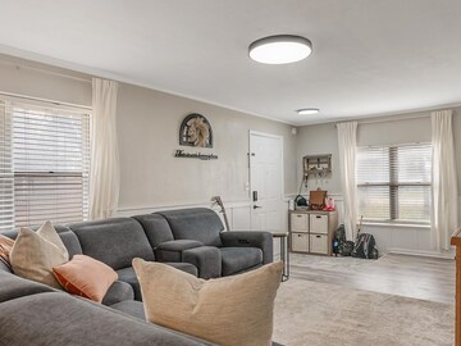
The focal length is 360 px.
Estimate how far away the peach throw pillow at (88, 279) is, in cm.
207.2
